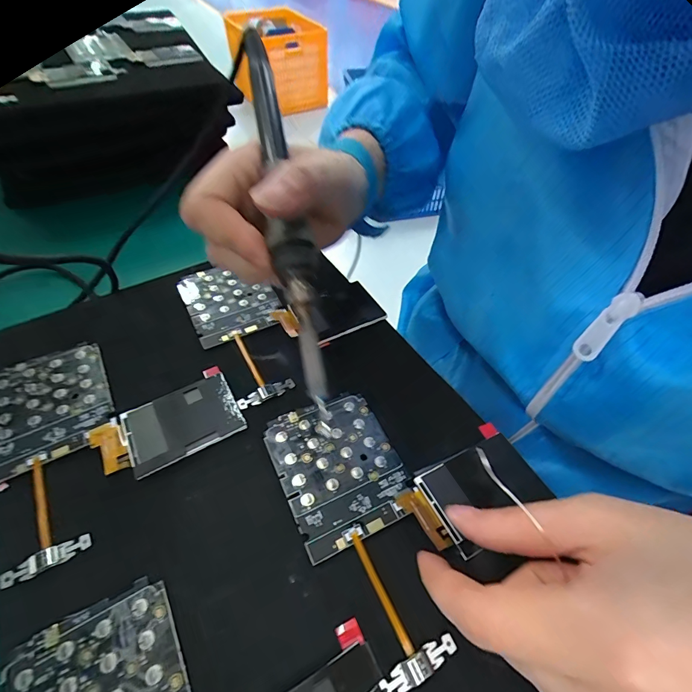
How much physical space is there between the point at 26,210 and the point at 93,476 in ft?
1.254

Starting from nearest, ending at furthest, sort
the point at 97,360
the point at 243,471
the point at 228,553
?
the point at 228,553 → the point at 243,471 → the point at 97,360

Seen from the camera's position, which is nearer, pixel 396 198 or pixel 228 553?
pixel 228 553

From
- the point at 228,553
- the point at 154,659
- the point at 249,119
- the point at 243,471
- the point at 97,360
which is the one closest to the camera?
the point at 154,659

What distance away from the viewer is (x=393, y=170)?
0.280 m

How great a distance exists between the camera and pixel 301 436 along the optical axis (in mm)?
212

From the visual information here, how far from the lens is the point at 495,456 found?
0.211 meters

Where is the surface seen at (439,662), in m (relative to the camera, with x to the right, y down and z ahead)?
(0.038, 0.127, 0.153)

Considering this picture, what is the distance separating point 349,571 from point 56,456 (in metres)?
0.166

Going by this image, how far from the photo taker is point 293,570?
6.87 inches

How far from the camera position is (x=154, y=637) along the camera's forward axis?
0.510 ft

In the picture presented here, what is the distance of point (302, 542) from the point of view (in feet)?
0.591

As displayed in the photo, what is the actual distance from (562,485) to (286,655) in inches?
8.20

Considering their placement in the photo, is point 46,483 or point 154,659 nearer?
point 154,659

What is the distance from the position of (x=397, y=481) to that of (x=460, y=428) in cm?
5.3

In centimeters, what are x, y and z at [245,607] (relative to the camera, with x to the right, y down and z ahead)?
(-4.4, 11.4, 16.7)

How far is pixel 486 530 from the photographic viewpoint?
16.0 centimetres

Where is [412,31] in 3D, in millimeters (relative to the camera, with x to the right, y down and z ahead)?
(49, -230, 280)

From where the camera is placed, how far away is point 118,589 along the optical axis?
166 millimetres

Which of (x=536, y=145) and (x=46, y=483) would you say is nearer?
(x=46, y=483)

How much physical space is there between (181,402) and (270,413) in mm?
53

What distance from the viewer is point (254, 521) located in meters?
0.189

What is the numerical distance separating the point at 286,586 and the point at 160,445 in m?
0.099
